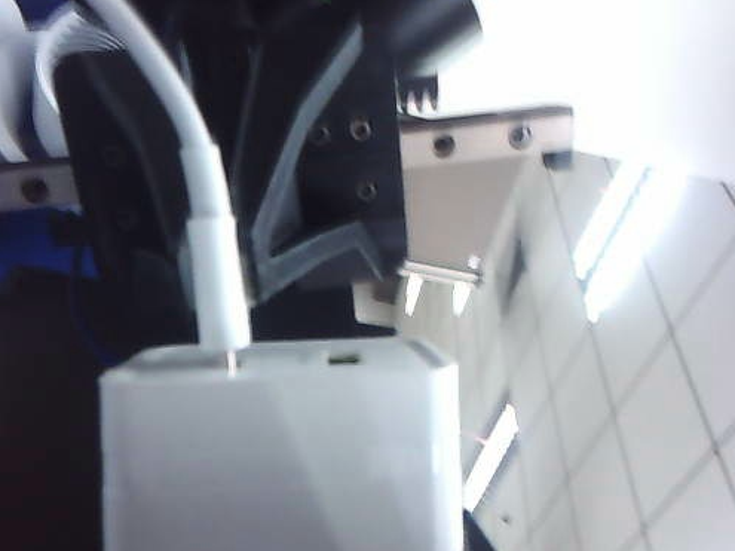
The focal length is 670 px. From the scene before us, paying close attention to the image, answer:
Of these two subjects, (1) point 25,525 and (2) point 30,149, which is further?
(2) point 30,149

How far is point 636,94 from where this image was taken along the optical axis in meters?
1.665

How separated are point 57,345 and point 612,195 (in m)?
3.480

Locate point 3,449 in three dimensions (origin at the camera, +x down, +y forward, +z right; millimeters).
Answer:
(130, 512, -273)

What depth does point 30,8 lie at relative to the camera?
0.825m

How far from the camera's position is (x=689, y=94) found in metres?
1.667

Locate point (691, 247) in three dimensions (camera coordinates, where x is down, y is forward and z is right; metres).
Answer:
(-0.127, 3.049, 1.452)

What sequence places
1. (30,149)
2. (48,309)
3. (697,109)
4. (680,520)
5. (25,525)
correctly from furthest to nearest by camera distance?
(680,520), (697,109), (30,149), (48,309), (25,525)

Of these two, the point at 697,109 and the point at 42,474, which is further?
the point at 697,109

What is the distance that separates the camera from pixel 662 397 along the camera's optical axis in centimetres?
301.8

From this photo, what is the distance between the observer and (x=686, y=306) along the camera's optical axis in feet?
9.789

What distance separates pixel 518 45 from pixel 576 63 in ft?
0.496

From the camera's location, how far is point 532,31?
1.572 metres

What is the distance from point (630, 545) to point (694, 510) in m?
0.446

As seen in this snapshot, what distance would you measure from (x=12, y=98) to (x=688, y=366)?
9.351ft

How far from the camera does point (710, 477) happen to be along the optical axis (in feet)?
8.748

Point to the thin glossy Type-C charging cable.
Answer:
(211, 220)

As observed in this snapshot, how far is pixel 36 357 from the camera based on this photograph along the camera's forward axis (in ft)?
1.896
